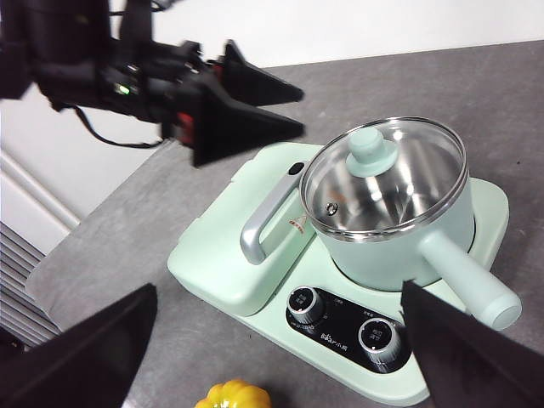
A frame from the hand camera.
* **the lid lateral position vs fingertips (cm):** 10 to the right
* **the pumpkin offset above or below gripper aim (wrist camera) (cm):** 24 down
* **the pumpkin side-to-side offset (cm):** 5 to the left
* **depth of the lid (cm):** 34
